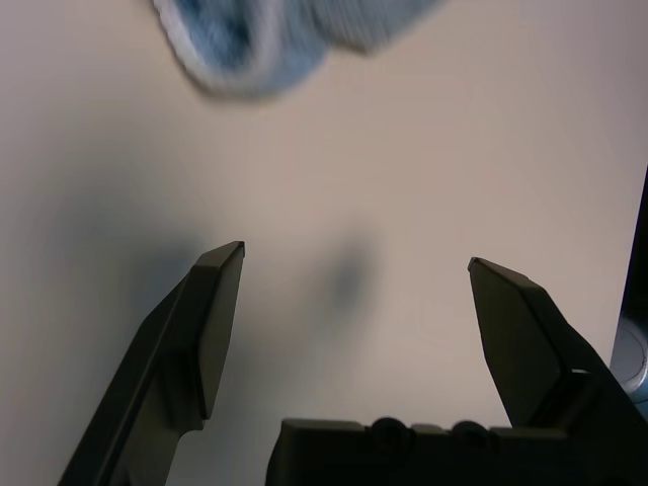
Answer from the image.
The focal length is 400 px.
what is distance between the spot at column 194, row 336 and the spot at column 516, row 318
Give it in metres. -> approx 0.075 m
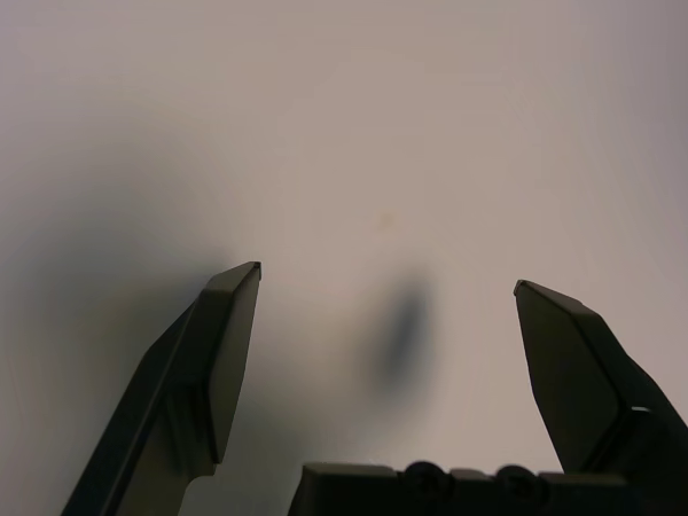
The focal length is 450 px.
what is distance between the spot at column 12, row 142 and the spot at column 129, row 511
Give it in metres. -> approx 0.137 m
